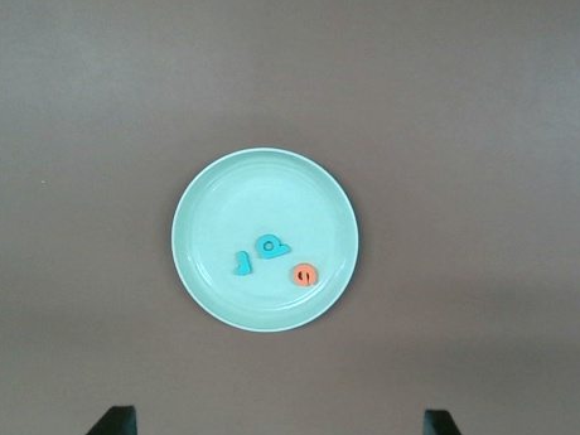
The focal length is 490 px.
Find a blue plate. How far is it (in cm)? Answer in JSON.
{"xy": [265, 231], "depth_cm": 53.6}
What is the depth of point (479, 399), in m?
0.575
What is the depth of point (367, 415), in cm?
57.9
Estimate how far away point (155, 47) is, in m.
0.510
